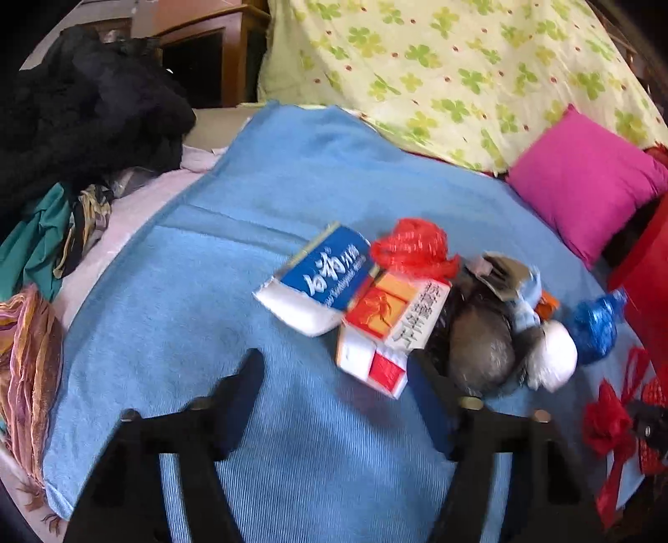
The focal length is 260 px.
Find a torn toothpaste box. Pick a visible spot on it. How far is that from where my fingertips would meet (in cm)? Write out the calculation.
Where the fingertips would meet: pixel (332, 353), depth ~ 13.1 cm
Torn toothpaste box: pixel (393, 321), depth ~ 14.0 cm
Forward = object depth - fingertip depth = 14.0 - 13.1 = 0.9 cm
Right of the fingertips ~ 3.4 cm
Down from the fingertips ~ -1.6 cm
Distance = sqrt(forward**2 + right**2 + down**2) = sqrt(0.9**2 + 3.4**2 + (-1.6)**2) = 3.9 cm
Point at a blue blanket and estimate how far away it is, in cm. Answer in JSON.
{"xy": [335, 460], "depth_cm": 12.5}
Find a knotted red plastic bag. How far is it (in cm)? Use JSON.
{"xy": [416, 247], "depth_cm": 18.1}
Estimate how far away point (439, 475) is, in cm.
11.6
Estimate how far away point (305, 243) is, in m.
0.26
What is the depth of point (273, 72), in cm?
66.6
